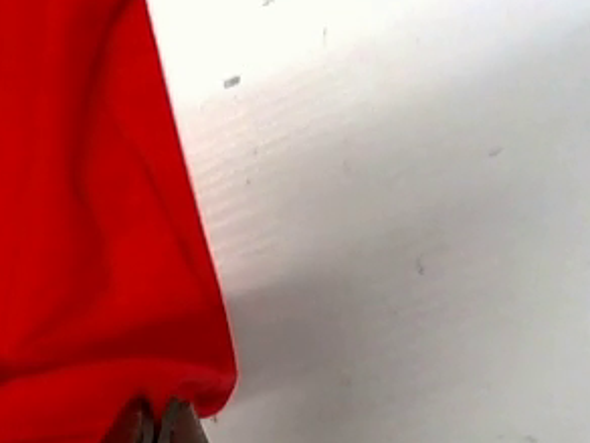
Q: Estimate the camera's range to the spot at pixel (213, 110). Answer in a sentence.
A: Its depth is about 22 centimetres.
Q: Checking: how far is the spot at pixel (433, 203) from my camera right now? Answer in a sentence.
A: I'd say 23 centimetres.
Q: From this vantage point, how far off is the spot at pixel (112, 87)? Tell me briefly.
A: 21 centimetres from the camera.
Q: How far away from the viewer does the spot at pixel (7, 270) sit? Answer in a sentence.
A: The camera is 22 centimetres from the spot at pixel (7, 270).
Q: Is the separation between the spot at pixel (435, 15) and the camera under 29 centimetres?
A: Yes
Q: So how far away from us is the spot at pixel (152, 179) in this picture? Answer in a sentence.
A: That's 22 centimetres.
